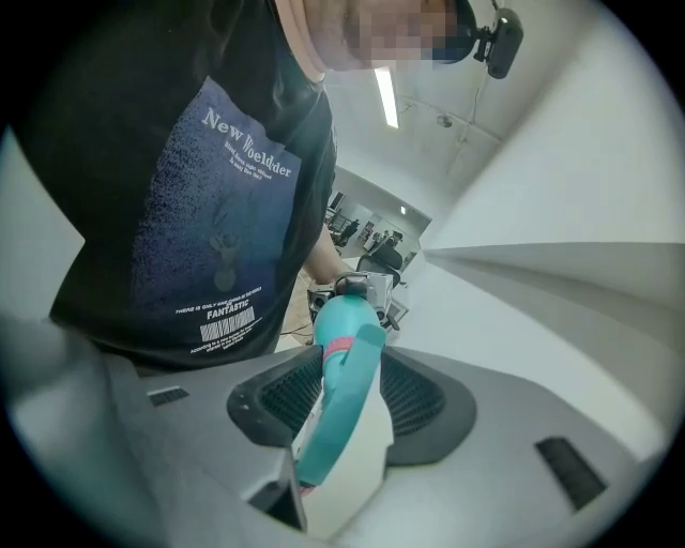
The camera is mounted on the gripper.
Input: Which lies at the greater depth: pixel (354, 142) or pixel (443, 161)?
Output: pixel (354, 142)
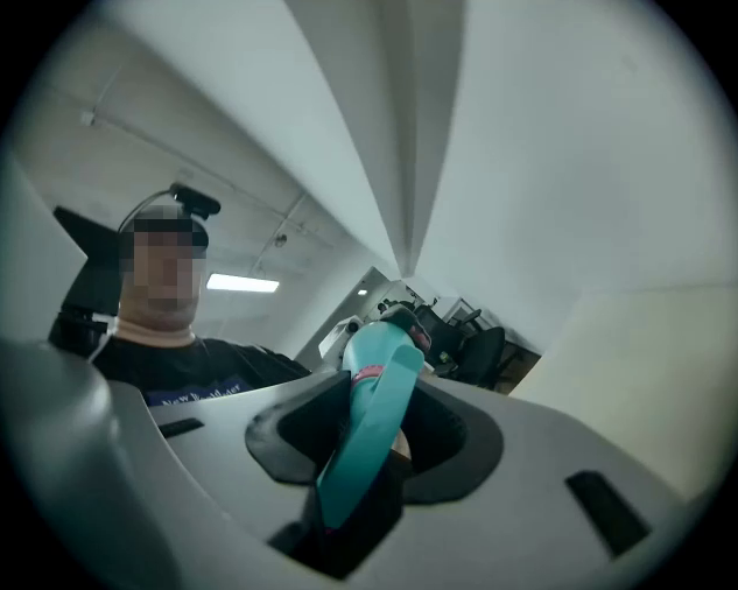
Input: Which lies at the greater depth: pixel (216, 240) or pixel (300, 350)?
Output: pixel (300, 350)
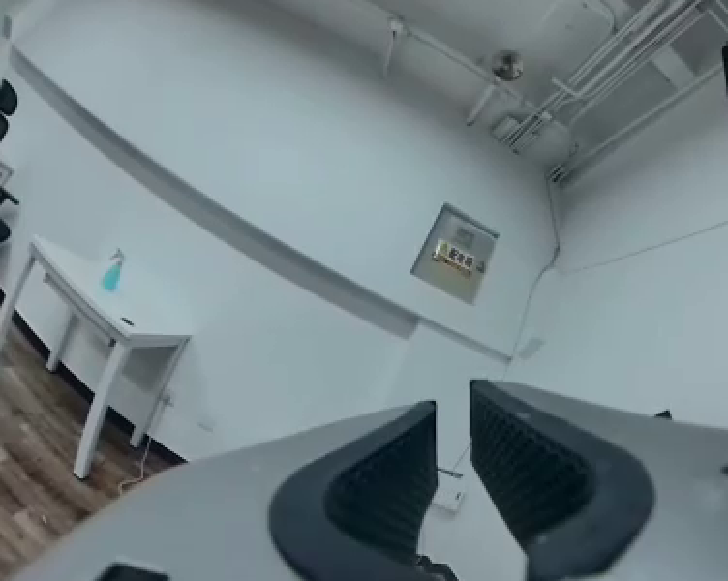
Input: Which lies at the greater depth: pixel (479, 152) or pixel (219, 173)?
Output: pixel (479, 152)
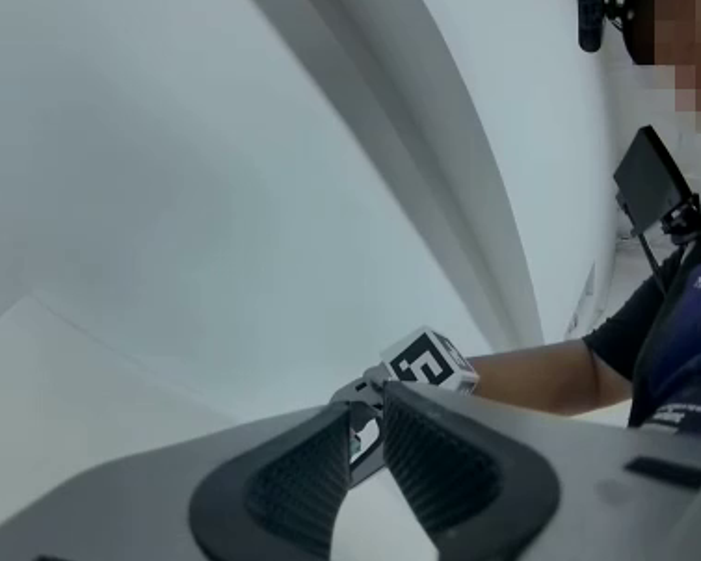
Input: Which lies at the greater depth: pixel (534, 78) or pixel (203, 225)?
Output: pixel (534, 78)
